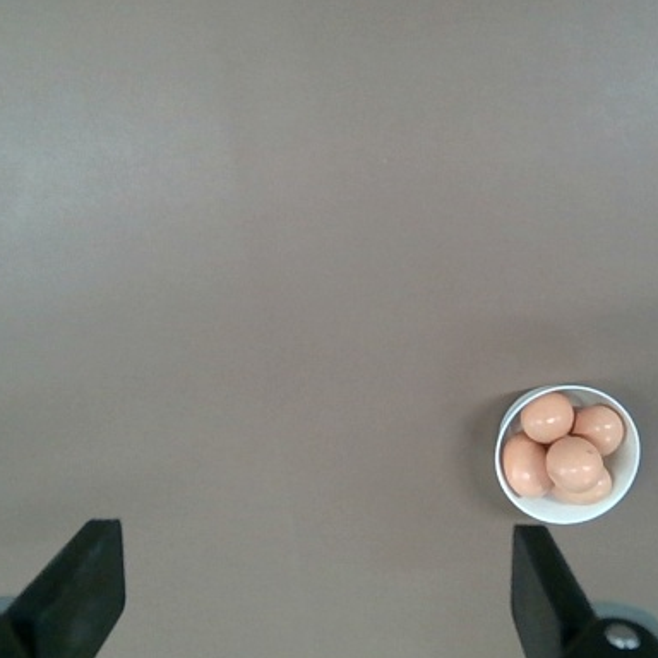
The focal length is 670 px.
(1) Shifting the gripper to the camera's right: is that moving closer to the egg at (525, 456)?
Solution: Yes.
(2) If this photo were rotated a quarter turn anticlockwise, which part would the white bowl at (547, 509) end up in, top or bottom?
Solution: Top.
